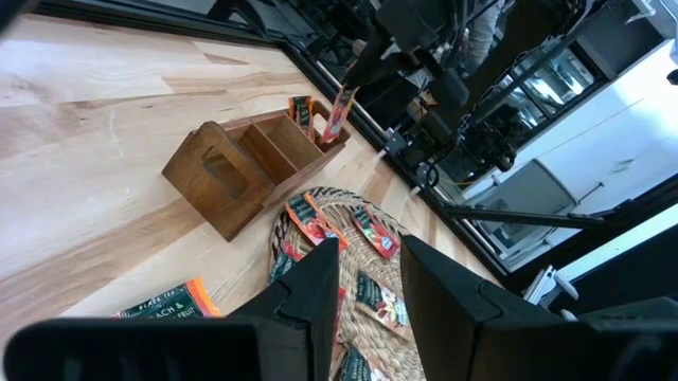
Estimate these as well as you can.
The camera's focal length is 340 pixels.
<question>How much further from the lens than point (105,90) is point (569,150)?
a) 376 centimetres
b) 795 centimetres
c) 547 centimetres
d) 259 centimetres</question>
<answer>d</answer>
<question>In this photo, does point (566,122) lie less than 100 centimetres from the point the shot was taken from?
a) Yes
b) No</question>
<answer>b</answer>
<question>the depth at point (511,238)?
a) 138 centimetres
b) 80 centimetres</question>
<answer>b</answer>
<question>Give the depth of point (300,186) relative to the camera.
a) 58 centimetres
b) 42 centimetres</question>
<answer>b</answer>
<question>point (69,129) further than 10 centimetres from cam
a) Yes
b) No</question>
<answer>a</answer>
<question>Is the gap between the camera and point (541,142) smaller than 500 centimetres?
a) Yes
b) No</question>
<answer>a</answer>
